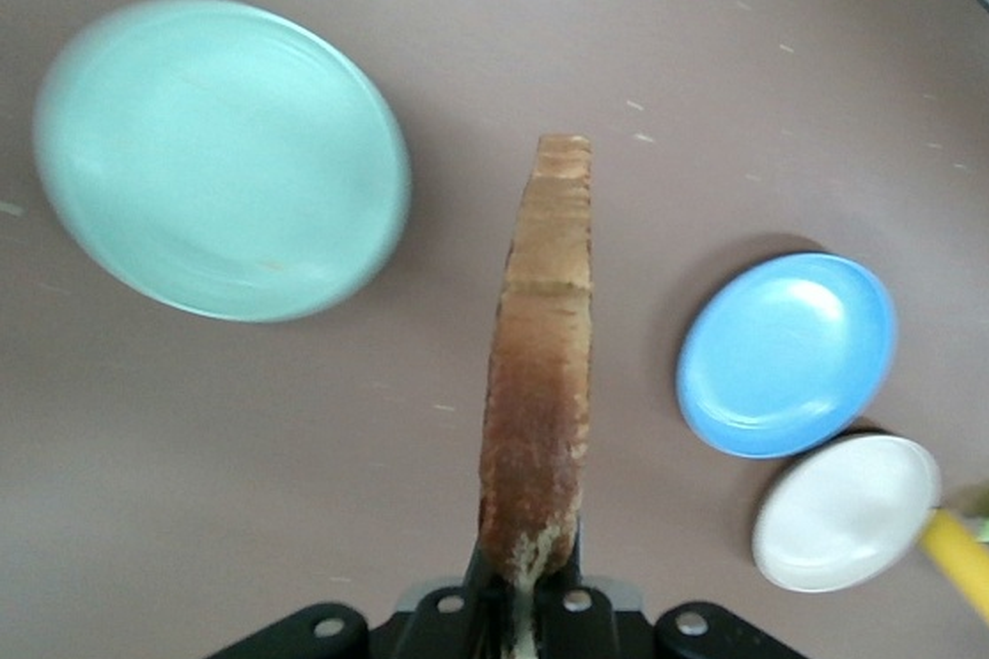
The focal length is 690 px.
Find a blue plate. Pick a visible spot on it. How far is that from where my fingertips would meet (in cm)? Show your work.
Where the fingertips would meet: at (529, 548), depth ≈ 16.4 cm
Blue plate: at (786, 356), depth ≈ 60.8 cm
Ahead = object depth - fingertip depth = 60.8 - 16.4 = 44.4 cm
Right of the fingertips ≈ 19.9 cm
Down from the fingertips ≈ -0.2 cm
Straight-line distance = √(ahead² + right² + down²) = √(44.4² + 19.9² + (-0.2)²) = 48.7 cm
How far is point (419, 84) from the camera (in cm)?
45.0
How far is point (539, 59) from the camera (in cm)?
46.2
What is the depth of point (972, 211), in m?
0.603
